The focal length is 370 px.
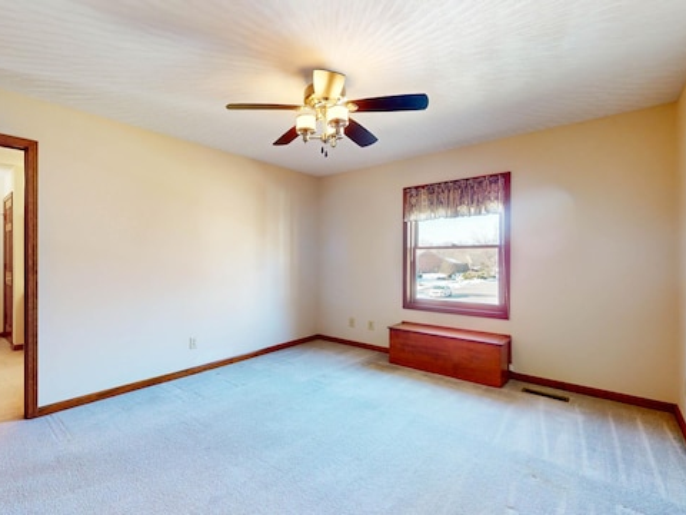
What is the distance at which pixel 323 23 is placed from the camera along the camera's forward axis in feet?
6.61

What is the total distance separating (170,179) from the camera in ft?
12.2

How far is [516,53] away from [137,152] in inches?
128

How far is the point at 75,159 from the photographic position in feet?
9.78

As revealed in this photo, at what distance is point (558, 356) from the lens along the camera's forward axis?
390 cm

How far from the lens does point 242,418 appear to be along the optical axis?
290cm

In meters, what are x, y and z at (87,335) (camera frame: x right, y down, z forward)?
(-2.31, 0.70, 3.09)

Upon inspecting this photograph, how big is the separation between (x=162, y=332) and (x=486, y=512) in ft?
10.3

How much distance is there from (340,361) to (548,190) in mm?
2891

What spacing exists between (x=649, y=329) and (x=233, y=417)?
360cm

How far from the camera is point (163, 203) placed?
12.0ft

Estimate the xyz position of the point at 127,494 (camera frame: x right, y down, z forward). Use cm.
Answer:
(-120, 131, 192)

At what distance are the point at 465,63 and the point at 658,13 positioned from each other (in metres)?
0.94

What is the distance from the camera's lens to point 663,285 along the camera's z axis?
3.45 metres

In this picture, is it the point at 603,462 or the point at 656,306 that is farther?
the point at 656,306

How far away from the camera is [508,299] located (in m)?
4.17

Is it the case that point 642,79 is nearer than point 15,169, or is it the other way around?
point 642,79

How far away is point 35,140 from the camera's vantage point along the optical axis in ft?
8.96

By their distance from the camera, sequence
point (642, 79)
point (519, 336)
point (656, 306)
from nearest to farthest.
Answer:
1. point (642, 79)
2. point (656, 306)
3. point (519, 336)

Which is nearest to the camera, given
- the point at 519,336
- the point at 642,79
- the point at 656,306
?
the point at 642,79

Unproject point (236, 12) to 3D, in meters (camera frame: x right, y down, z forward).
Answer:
(-0.57, -1.28, 1.88)

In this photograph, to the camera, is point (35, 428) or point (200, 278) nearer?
point (35, 428)

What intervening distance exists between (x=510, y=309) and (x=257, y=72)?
11.2 ft
